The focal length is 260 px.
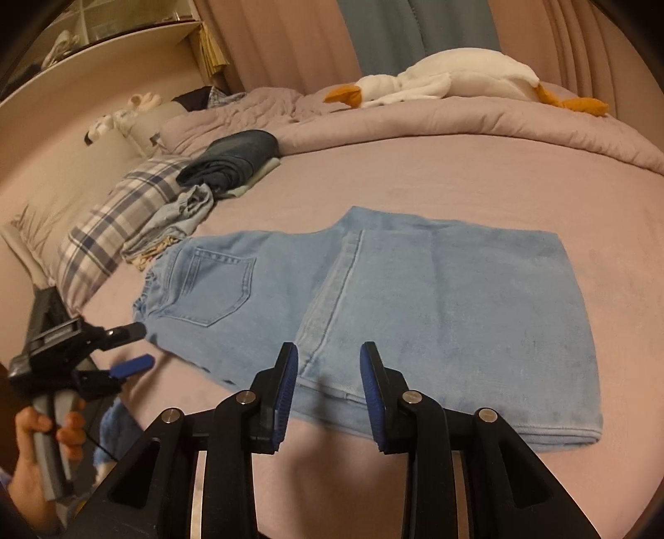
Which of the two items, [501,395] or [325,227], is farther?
[325,227]

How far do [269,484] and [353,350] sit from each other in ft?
0.36

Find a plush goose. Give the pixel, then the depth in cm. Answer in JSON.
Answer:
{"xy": [448, 79], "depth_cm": 47.4}

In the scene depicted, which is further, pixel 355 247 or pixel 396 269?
pixel 355 247

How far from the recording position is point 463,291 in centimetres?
17.6

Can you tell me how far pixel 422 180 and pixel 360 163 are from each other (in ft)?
0.52

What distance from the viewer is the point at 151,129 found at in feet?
2.69

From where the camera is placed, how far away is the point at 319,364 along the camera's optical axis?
172 mm

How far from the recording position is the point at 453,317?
16.4 centimetres

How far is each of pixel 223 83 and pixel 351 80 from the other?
2.858ft

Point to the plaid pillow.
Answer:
(112, 232)

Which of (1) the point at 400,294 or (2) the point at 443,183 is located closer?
(1) the point at 400,294

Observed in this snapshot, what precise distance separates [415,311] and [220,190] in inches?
20.42

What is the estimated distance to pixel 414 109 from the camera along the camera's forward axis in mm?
470

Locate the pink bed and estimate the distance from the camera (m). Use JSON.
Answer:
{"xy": [477, 183], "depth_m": 0.291}

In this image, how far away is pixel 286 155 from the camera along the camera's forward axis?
64.5 centimetres

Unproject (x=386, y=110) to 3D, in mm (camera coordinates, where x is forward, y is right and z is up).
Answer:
(503, 134, 419)

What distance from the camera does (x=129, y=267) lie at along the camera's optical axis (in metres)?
0.48

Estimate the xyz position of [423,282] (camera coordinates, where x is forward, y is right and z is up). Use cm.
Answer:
(19.3, 7.2, 0.1)

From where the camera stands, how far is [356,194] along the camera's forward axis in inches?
14.01
